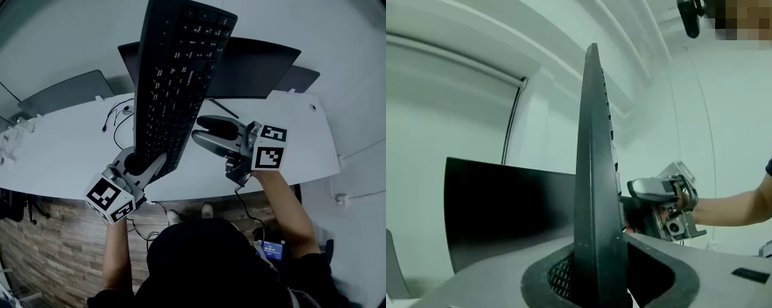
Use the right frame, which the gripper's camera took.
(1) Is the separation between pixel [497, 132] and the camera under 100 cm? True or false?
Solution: true
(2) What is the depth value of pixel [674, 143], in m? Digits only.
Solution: 1.013
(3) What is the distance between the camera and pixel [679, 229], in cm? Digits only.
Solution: 16.0
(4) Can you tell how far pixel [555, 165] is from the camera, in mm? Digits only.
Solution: 744
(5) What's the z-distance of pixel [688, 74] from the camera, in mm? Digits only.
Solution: 997
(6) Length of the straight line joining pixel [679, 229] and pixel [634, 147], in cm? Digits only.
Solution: 119.0
